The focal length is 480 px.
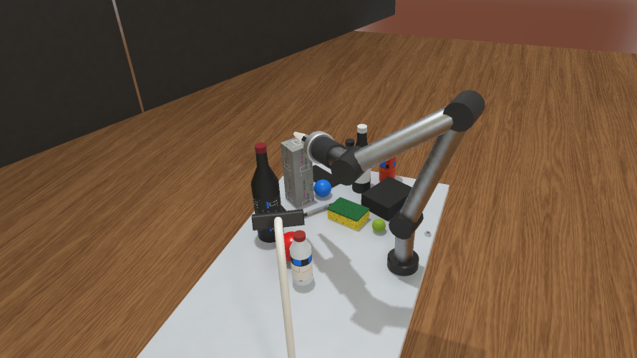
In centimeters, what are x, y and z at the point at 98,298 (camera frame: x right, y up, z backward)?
(-109.6, -59.7, -239.4)

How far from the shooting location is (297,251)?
3.877ft

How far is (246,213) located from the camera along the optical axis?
2.923 meters

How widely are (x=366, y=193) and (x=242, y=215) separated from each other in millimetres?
1560

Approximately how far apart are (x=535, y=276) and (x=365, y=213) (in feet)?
4.688

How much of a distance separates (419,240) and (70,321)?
5.897 feet

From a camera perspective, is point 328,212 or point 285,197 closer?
point 328,212

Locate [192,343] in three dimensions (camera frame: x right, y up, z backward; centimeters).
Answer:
(-28.9, -37.8, -110.5)

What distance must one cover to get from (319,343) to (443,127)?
0.553 m

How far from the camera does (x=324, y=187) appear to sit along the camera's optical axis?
4.992 feet

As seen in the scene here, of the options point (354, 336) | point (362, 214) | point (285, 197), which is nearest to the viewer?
point (354, 336)

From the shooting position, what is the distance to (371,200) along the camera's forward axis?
145.7cm

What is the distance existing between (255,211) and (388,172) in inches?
18.93

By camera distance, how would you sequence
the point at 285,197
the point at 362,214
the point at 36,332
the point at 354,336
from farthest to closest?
the point at 36,332
the point at 285,197
the point at 362,214
the point at 354,336

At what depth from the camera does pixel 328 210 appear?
1.444 metres

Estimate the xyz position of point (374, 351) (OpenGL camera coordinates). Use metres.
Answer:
(0.125, -0.383, -1.070)

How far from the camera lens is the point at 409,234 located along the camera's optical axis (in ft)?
3.837

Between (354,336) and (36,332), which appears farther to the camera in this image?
(36,332)

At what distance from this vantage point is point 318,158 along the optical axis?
3.678 feet

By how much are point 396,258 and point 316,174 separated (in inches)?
19.94

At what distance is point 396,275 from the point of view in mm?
1258

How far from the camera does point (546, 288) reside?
7.691ft
